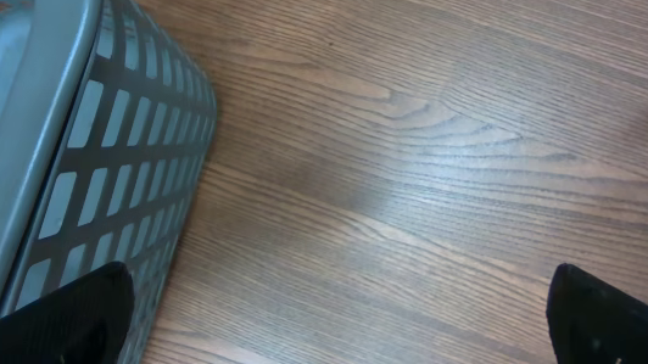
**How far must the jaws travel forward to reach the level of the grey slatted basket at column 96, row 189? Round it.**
8 centimeters

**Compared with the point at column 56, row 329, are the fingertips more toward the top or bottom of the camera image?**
top

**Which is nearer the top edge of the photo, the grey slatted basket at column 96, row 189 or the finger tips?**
the grey slatted basket at column 96, row 189

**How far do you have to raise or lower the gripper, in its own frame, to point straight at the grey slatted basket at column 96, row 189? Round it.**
3 centimeters down

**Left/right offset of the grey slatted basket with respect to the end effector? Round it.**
11 centimeters left

